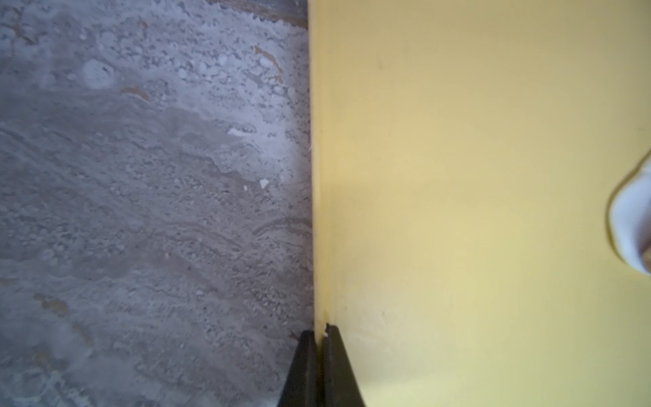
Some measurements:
What is the vertical displacement of the yellow tray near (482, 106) from the gripper axis in the end effector's frame? I need it in cm. Return JSON. Use signs: + is up. -> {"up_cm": 8}
You're trying to reach the yellow tray. Move left or right? Return JSON. -> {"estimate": "right"}
What forward distance along the gripper's axis separates the fingertips from the yellow tray? I need it in cm. Return JSON. -> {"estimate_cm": 4}
